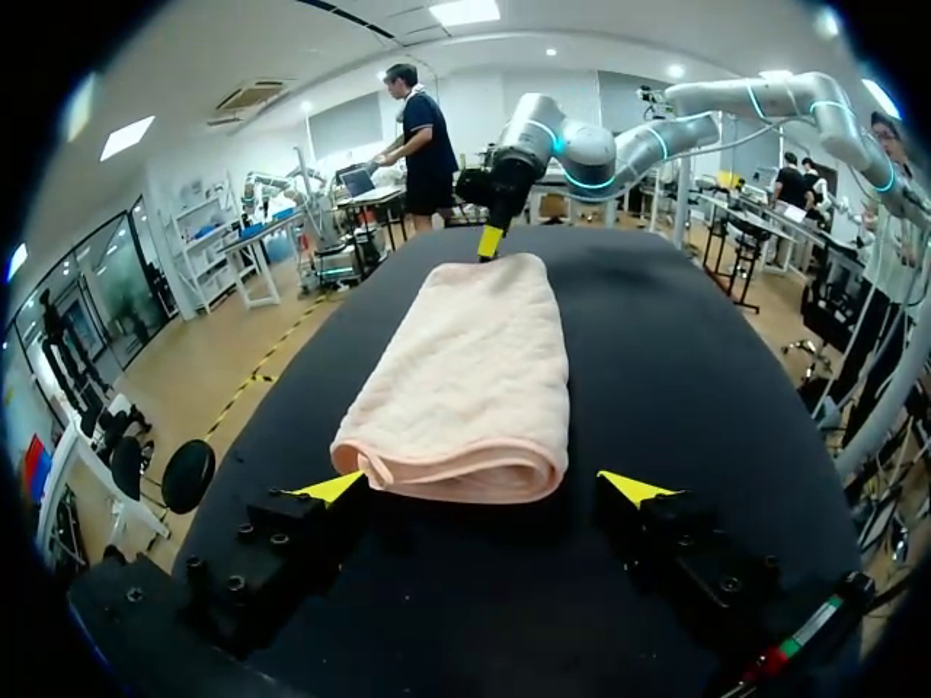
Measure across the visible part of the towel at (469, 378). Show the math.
True span ≈ 16.9 cm
Opposite edges: (368, 378), (568, 378)
Span in pixels = 568 − 368 = 200 px
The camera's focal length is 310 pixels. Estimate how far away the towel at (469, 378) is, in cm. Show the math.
Depth = focal length × true span ÷ span in pixels = 310 × 16.9 ÷ 200 = 26.2 cm
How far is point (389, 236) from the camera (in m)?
2.663
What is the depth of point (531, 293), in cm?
35.1
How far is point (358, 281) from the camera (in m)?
2.216
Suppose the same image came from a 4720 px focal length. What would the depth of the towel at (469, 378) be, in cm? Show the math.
Depth = focal length × true span ÷ span in pixels = 4720 × 16.9 ÷ 200 = 398.8 cm
